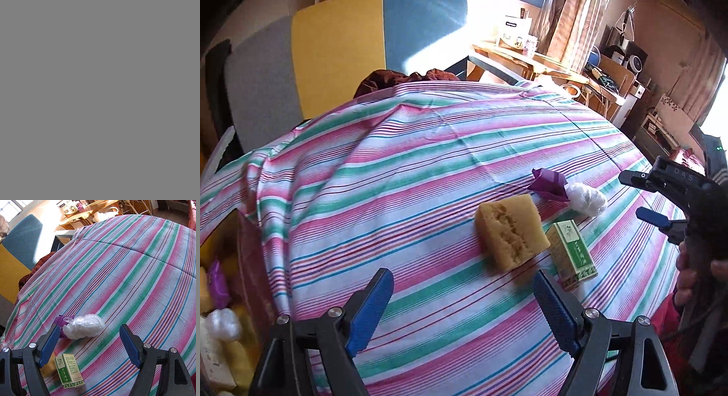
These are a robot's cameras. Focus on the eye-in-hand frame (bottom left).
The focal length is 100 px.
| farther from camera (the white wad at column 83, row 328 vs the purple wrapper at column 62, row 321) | purple wrapper |
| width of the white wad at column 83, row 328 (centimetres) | 3.8 |
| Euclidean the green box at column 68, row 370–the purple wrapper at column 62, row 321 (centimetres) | 10.0 |
